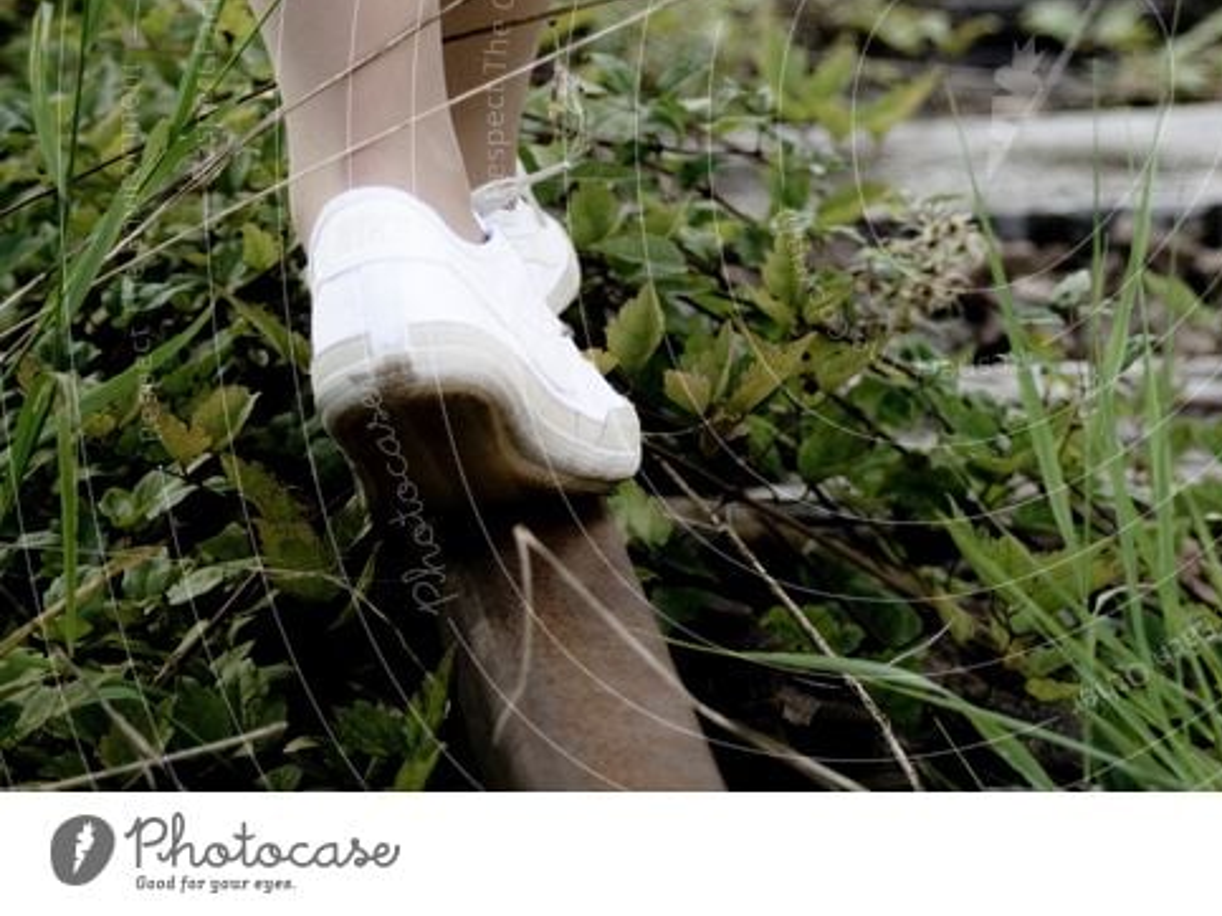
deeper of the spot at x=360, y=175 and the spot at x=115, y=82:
the spot at x=115, y=82
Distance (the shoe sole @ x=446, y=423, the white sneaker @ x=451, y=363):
0.03 m
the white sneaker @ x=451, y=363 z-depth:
1.47 m
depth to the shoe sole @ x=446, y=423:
1.48 m
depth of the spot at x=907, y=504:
1.76 m
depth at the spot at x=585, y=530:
1.62 m
